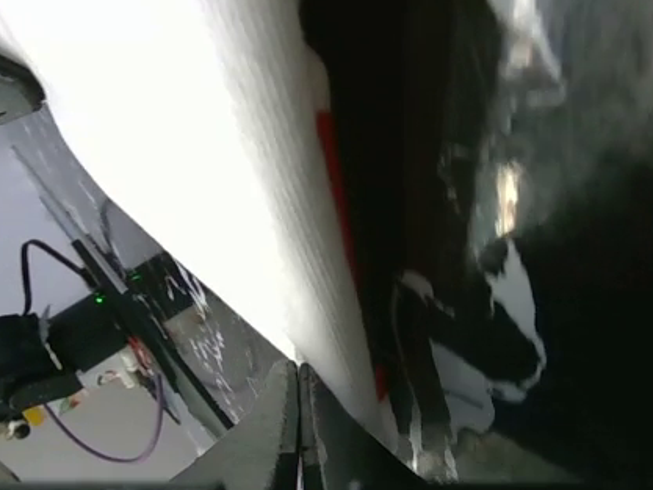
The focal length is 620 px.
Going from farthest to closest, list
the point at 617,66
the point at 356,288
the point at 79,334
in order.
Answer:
the point at 79,334 > the point at 356,288 > the point at 617,66

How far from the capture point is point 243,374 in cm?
24.4

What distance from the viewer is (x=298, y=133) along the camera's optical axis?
78 mm

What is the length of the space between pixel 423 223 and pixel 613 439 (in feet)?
0.11

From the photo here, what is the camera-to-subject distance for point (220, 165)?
0.409ft

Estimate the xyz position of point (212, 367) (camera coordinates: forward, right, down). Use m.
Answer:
(0.295, -0.056, 0.060)

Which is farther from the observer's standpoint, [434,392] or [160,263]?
[160,263]

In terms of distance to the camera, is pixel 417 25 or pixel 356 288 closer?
pixel 417 25

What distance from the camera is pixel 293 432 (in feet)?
0.32

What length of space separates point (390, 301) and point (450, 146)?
0.126 ft

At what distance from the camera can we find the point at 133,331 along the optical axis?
0.55 metres

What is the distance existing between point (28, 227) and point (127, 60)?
0.78 m

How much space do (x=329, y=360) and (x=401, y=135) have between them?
47 mm

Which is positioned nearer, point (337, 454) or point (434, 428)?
point (337, 454)

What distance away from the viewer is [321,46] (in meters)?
0.08

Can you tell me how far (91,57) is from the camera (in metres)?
0.15

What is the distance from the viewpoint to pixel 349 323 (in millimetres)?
101

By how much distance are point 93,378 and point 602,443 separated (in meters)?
0.57

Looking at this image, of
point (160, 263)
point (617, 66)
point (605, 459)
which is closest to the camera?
point (617, 66)

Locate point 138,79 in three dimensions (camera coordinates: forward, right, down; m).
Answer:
(0.131, -0.040, -0.035)

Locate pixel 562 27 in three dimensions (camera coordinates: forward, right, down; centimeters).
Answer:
(5.0, 1.9, -1.7)

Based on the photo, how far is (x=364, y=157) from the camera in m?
0.08

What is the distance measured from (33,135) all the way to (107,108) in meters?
0.36
